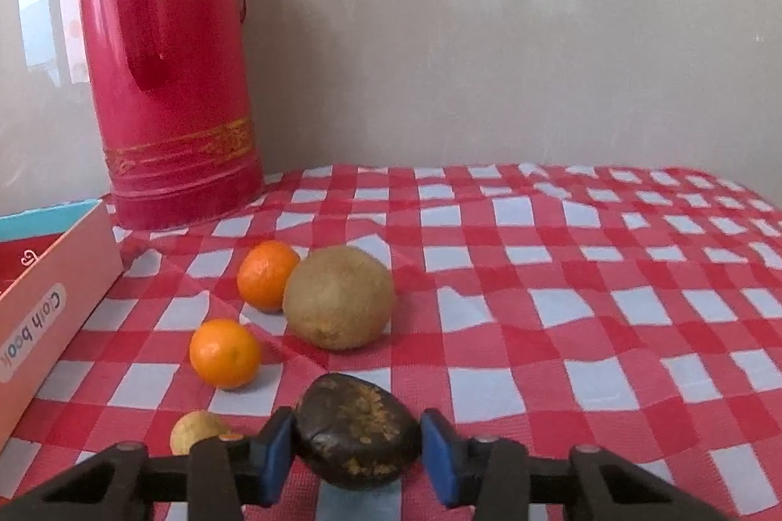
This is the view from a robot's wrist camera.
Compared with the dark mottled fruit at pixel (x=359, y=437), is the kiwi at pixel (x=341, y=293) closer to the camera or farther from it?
Farther.
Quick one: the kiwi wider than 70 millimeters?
No.
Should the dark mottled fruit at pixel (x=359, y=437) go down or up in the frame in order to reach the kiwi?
Up.
